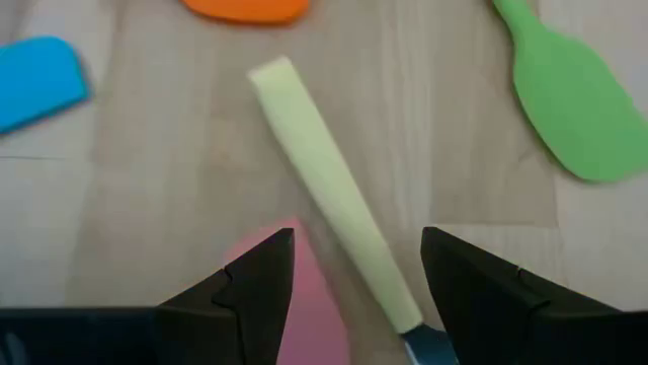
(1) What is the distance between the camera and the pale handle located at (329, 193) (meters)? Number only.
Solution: 0.123
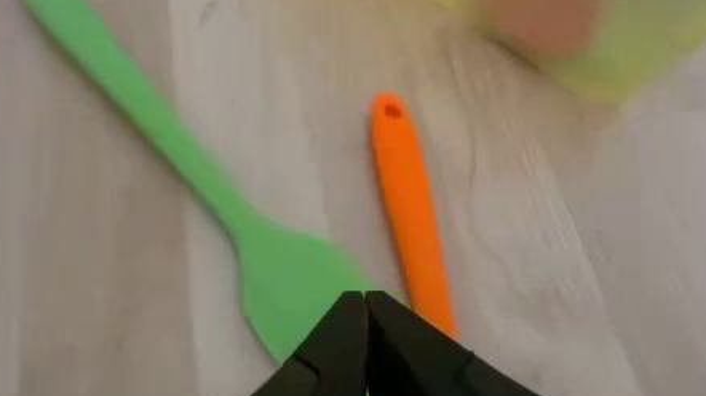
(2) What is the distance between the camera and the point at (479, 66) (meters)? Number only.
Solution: 0.222
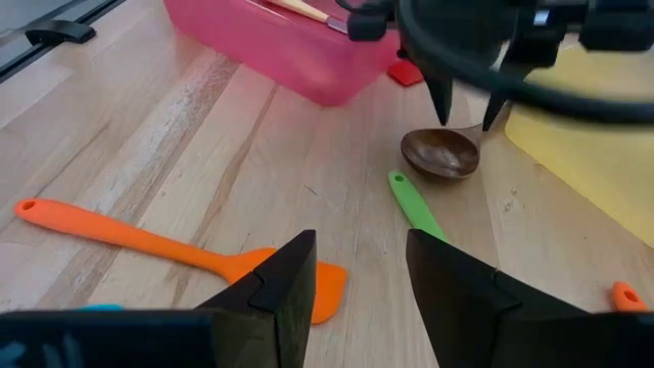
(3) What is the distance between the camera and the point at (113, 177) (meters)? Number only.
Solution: 0.232
